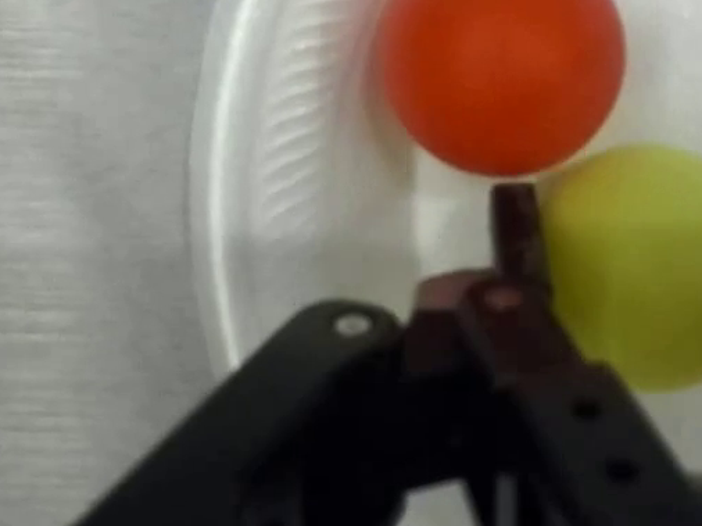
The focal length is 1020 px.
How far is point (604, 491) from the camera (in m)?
0.086
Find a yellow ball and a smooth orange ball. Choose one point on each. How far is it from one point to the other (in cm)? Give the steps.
Yellow ball: at (661, 285), depth ≈ 15.5 cm
Smooth orange ball: at (505, 54), depth ≈ 15.4 cm
Gap in the image plane ≈ 4.2 cm
Depth gap = 15.5 − 15.4 = 0.1 cm
Straight-line distance = √(gap in the image plane² + depth gap²) = √(4.2² + 0.1²) = 4.2 cm
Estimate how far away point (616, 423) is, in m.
0.096
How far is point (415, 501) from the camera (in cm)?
19.3
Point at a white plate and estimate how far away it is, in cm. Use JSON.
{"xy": [269, 74], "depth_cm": 16.3}
